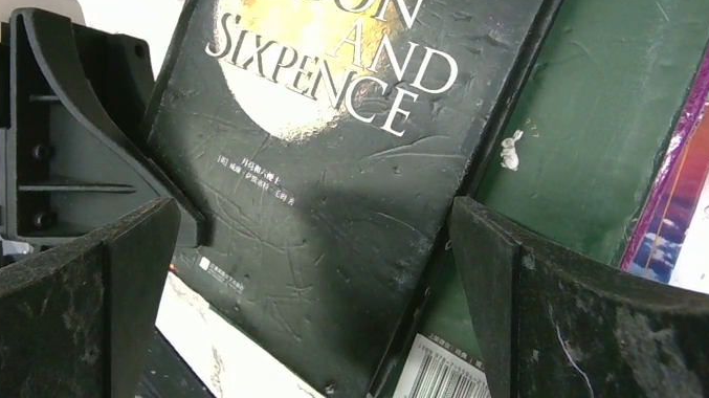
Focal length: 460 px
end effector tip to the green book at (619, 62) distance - 10.7 centimetres
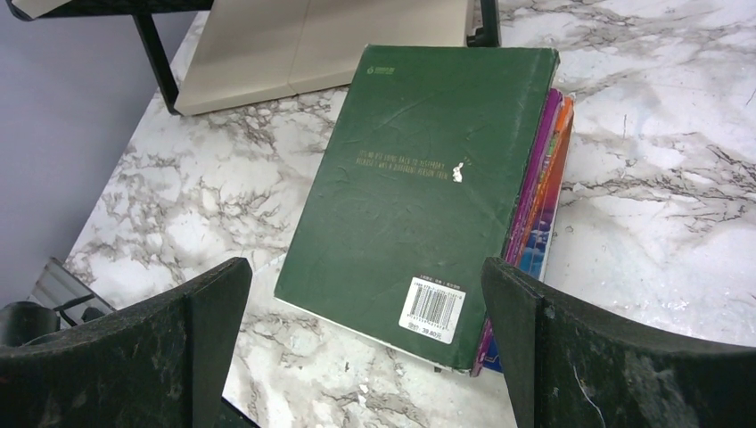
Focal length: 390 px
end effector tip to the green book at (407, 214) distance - 11.6 centimetres
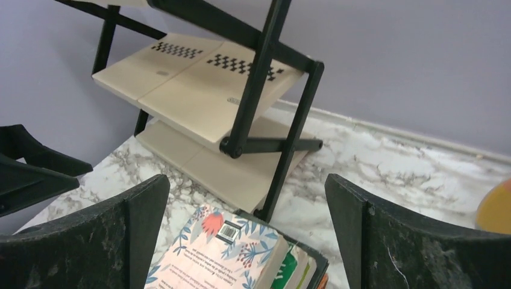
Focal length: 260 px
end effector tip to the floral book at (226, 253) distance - 16.8 centimetres
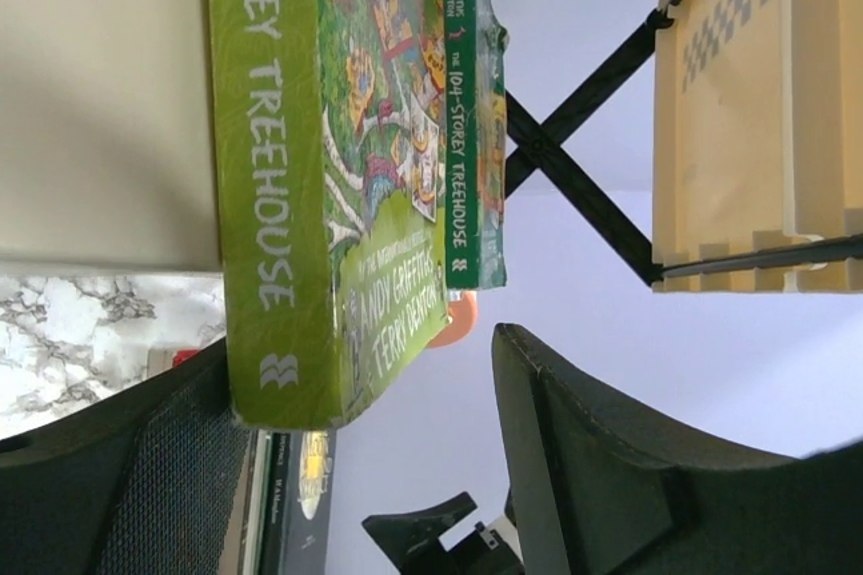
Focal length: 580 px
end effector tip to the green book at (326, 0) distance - 7.9 centimetres
